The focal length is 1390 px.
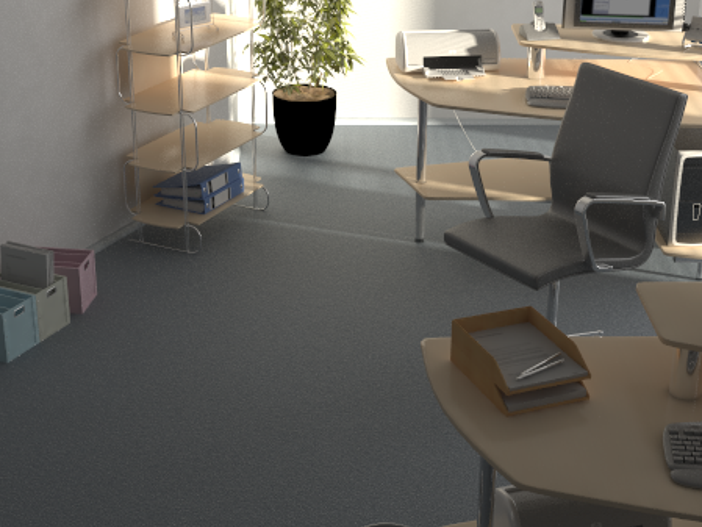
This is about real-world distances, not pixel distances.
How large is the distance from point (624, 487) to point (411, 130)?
477 centimetres

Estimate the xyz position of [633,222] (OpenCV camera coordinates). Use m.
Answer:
(0.98, -0.14, 4.74)

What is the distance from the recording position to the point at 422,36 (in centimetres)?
593

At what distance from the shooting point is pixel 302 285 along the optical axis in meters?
5.69

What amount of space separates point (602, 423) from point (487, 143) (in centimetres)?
430

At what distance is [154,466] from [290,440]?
1.47 ft

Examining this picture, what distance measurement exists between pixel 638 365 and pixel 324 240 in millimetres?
2812

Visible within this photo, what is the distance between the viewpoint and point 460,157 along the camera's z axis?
7171mm

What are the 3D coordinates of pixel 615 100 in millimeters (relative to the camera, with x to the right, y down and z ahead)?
(924, -568, 4797)

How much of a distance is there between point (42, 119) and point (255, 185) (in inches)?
45.6

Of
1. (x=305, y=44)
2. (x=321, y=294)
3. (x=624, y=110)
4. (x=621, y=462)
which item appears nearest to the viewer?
(x=621, y=462)

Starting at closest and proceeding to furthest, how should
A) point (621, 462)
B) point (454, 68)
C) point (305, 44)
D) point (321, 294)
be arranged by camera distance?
point (621, 462) → point (321, 294) → point (454, 68) → point (305, 44)

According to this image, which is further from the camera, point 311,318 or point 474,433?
point 311,318

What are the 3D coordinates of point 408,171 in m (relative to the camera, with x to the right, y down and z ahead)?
(0.26, -0.41, 6.14)

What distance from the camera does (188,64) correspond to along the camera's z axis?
6.43 meters

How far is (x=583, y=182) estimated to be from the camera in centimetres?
489

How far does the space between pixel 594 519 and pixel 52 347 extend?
245 cm

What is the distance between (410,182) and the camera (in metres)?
6.01

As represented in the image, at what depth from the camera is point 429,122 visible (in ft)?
25.2

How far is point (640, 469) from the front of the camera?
9.93ft

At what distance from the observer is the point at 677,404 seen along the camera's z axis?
329 centimetres

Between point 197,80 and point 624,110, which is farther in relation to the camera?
point 197,80
